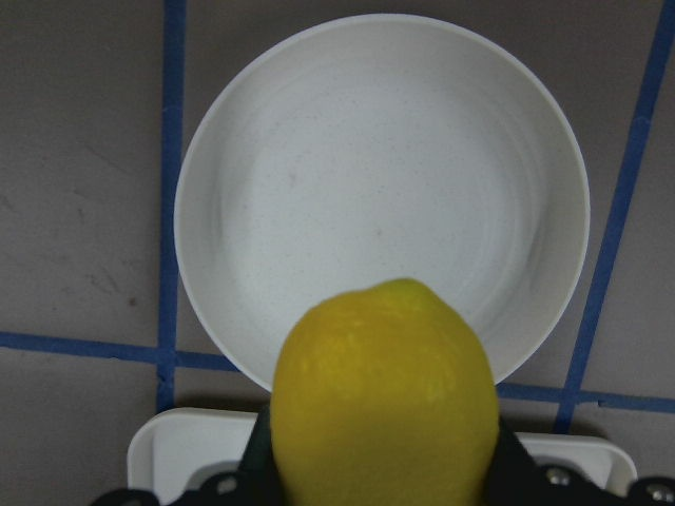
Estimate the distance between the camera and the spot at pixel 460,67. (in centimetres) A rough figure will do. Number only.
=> 23
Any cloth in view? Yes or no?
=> no
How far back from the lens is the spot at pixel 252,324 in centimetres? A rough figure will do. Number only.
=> 26
